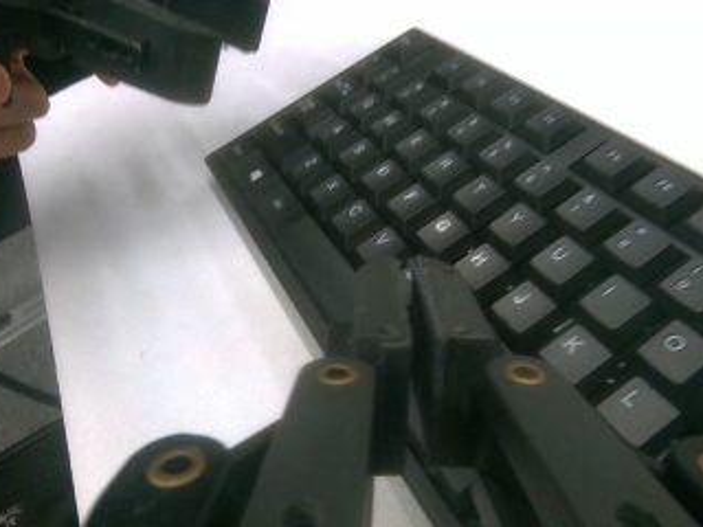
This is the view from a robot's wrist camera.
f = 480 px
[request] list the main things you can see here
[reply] keyboard, gripper jaws, white tabletop, part of a hand, dark object
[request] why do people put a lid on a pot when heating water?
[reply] the lid keeps heat in so the water boils faster.
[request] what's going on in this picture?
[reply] a dark gripper is held over a black keyboard on a white surface, with part of a hand and another dark object at the upper left.
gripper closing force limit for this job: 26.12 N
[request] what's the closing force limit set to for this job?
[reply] the closing force limit is 26.12 N.
[request] What's the range from the camera to the black keyboard at (556,220)?
[reply] 15.1 cm.
[request] Looking at this photo, would you say the point at (141,271) is nearer to the camera than the point at (77,82)? Reply YES or NO.
[reply] YES.
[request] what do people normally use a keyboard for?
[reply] it's used for typing text and commands into a computer.
